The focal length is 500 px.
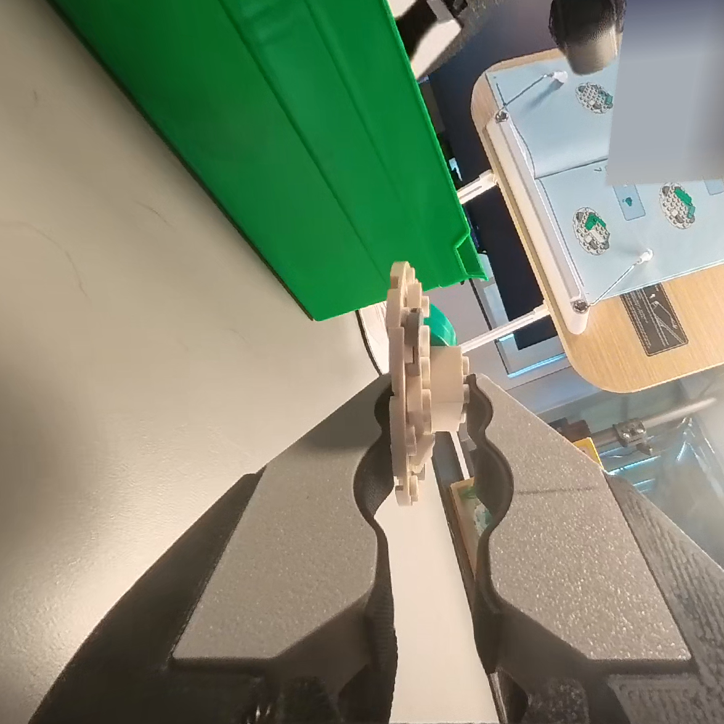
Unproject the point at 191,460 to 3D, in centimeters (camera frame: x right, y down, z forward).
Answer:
(-4.9, 3.2, 15.8)

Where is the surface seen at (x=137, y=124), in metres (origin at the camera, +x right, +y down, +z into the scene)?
(-0.080, -0.086, 0.216)

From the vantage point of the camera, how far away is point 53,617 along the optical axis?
0.335 ft

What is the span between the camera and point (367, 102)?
0.694ft

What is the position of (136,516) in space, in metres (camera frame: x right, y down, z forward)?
(-0.055, 0.040, 0.131)

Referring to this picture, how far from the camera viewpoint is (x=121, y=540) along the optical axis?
0.404ft

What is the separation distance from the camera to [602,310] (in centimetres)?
40.3

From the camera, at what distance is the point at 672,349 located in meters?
0.386

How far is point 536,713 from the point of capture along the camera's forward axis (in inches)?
1.98

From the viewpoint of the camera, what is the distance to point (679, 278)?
40.4cm

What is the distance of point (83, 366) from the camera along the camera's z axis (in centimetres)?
13.9

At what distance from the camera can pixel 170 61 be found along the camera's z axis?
20.7 centimetres
